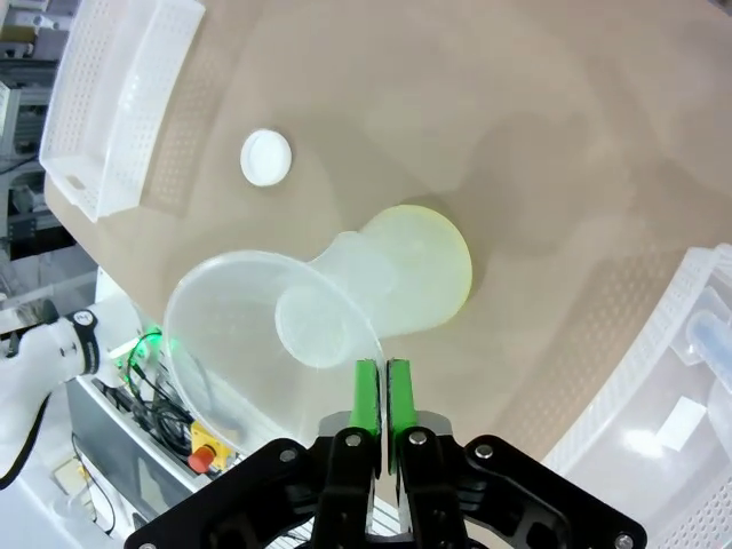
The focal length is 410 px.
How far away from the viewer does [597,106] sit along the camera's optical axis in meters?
0.266

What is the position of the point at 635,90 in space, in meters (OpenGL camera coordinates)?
(0.207, 0.146, -0.250)

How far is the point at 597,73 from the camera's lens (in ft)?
0.849

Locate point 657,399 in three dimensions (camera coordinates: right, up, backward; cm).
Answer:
(25.2, -10.4, -28.9)

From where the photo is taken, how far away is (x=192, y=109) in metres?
0.413

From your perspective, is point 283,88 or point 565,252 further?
point 283,88

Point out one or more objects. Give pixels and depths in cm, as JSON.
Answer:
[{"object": "solution", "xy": [440, 268], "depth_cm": 33.0}, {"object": "thin funnel", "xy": [230, 331], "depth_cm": 18.6}]

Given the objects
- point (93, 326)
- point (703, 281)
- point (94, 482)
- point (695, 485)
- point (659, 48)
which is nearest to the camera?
point (703, 281)

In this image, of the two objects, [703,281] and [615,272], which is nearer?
[703,281]

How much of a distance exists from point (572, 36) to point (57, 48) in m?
2.960

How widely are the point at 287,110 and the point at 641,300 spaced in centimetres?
35.5

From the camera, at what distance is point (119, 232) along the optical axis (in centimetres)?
51.0

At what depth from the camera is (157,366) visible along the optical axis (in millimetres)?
740

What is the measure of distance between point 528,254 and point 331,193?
0.591 feet

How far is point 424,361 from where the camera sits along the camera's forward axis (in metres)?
0.369

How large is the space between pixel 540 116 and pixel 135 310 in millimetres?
747

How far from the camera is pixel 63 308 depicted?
2.071m

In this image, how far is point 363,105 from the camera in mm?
339
